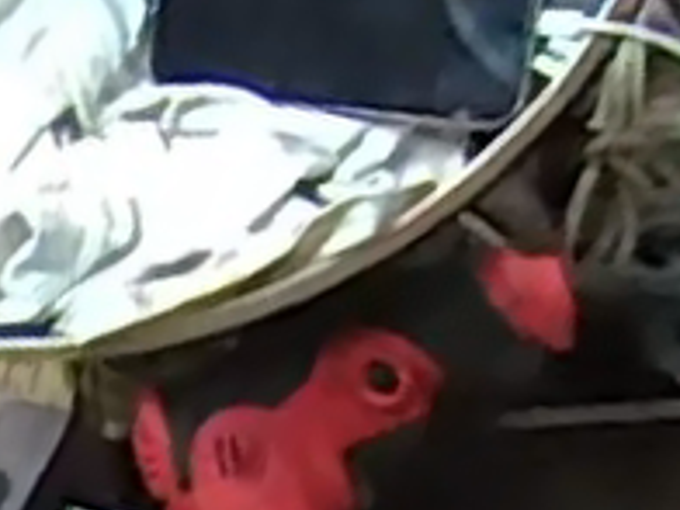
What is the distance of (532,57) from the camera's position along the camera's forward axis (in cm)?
78.4

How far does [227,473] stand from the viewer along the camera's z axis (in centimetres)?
83.5

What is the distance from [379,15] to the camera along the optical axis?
818mm

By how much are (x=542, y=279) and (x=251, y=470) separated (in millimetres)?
131

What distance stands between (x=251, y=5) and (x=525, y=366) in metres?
0.188

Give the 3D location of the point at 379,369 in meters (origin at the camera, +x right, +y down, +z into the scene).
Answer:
(0.015, 0.043, 0.828)

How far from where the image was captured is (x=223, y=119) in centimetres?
83.2

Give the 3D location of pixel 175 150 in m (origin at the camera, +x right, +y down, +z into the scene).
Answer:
(-0.062, -0.039, 0.827)

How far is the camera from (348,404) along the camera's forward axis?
2.731ft

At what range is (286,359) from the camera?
2.845 feet

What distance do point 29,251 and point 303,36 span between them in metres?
0.137

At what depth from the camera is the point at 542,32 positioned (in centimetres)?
78.5

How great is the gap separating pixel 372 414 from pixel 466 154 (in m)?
0.108

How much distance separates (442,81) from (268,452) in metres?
0.155

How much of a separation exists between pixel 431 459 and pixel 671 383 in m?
0.102

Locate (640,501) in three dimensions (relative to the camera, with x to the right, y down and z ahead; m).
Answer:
(0.126, 0.104, 0.945)

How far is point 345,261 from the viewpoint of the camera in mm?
765

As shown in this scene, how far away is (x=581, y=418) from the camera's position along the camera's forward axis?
900 millimetres
